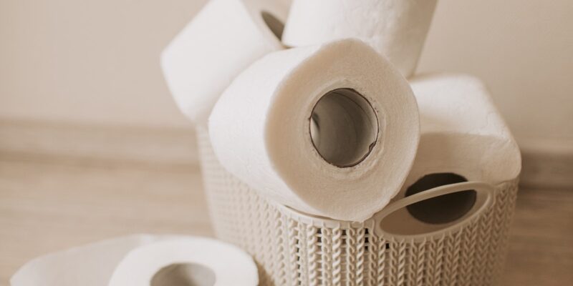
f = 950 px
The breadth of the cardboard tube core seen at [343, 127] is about 3.9 centimeters.
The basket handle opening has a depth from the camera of 56.4 centimeters.
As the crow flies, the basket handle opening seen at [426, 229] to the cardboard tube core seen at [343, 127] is 7.8 centimeters.
